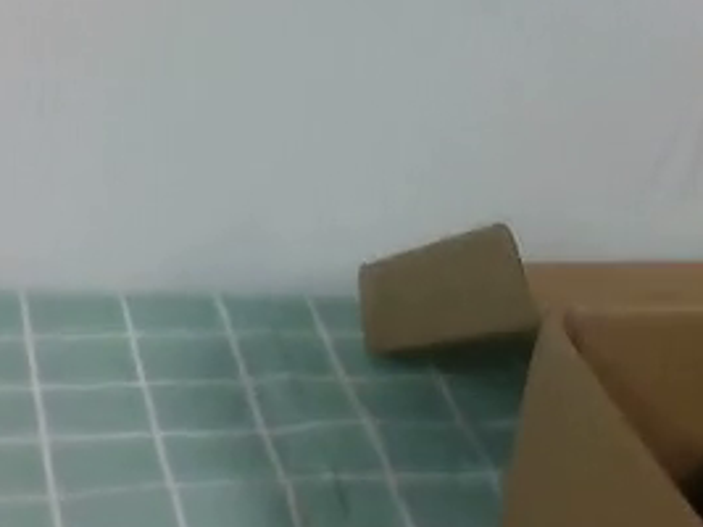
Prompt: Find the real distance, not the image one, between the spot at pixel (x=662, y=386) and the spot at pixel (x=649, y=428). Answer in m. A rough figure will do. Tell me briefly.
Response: Roughly 0.02m.

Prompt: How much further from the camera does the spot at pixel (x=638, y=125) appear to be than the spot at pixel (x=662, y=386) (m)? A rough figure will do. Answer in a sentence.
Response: Depth difference is 0.18m.

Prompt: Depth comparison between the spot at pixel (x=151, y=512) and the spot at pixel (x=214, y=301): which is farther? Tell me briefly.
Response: Farther: the spot at pixel (x=214, y=301)

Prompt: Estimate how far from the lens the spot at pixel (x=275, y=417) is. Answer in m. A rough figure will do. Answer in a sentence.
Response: I'd estimate 0.67m.

